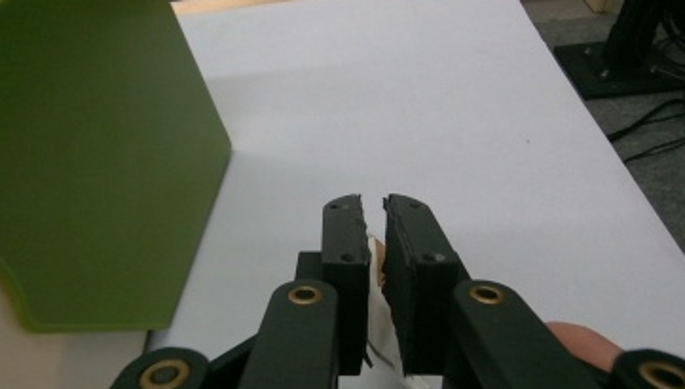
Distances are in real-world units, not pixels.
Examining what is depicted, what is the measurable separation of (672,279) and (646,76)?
4.765 ft

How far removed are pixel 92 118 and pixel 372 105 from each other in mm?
169

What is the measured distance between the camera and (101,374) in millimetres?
148

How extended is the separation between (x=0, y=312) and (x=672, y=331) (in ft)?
0.719

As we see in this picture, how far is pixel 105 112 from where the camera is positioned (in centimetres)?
14.7

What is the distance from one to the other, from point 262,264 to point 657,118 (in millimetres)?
1424

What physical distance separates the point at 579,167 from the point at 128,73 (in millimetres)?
213

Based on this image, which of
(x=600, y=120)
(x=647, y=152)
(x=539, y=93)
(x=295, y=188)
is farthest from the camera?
(x=600, y=120)

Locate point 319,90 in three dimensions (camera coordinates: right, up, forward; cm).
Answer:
(-1.6, 7.3, 29.0)

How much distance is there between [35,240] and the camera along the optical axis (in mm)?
116

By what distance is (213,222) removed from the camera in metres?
0.220

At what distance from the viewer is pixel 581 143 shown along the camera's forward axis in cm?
22.1

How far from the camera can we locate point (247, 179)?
0.239 metres

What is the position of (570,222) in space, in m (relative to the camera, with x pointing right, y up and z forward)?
(0.104, -0.013, 0.189)

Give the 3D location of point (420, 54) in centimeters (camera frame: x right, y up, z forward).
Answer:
(5.7, 10.2, 30.3)

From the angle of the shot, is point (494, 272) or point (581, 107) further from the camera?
point (581, 107)

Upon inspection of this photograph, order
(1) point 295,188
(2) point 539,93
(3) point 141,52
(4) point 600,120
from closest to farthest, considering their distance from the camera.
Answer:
(3) point 141,52 → (1) point 295,188 → (2) point 539,93 → (4) point 600,120

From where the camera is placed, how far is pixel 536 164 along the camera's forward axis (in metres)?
0.216

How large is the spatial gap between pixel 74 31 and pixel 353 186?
13.8 cm

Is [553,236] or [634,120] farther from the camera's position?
[634,120]

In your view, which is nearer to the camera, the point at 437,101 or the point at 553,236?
the point at 553,236

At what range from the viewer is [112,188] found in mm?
148

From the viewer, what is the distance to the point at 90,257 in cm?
13.6
